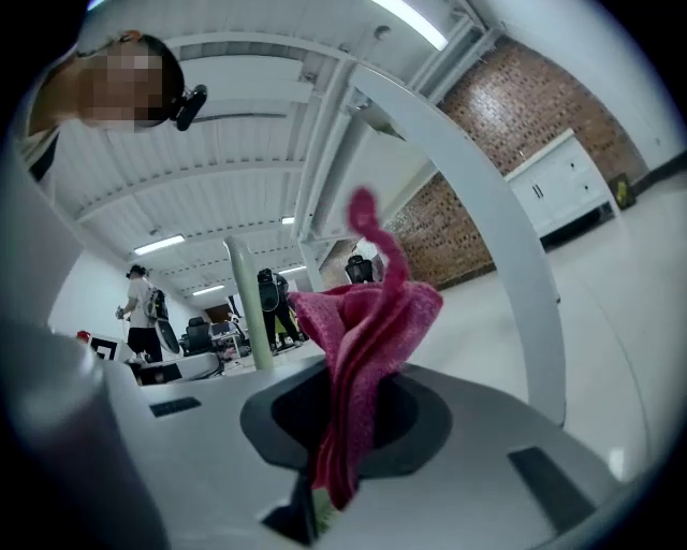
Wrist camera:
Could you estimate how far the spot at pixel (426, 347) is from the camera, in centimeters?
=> The depth of the spot at pixel (426, 347) is 60 cm.
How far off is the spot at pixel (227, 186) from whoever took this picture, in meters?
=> The distance from the camera to the spot at pixel (227, 186) is 2.24 m.
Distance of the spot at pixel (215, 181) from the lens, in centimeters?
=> From the viewpoint of this photo, the spot at pixel (215, 181) is 202 cm away.
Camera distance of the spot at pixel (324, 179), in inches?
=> The spot at pixel (324, 179) is at a depth of 19 in.
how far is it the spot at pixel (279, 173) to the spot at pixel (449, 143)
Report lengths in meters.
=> The distance from the spot at pixel (279, 173) to the spot at pixel (449, 143) is 3.19 m.
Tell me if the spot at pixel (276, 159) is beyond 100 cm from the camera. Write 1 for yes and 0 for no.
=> 1
